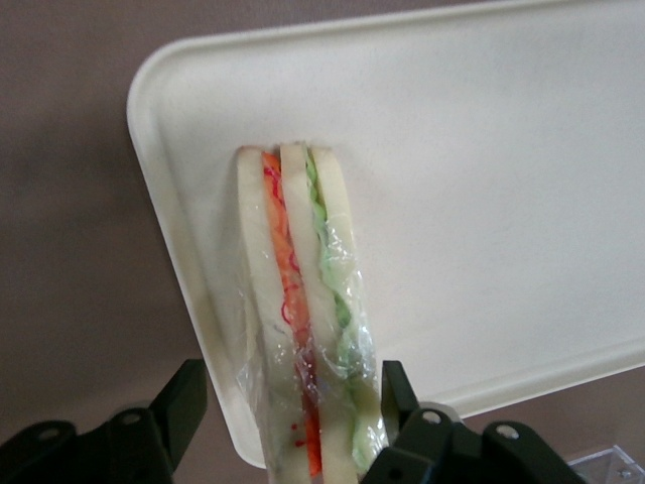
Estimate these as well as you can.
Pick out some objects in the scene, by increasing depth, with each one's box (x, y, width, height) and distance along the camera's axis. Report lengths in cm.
wrapped sandwich: [237, 144, 149, 340], 15.5 cm
white tray: [128, 0, 517, 466], 22.2 cm

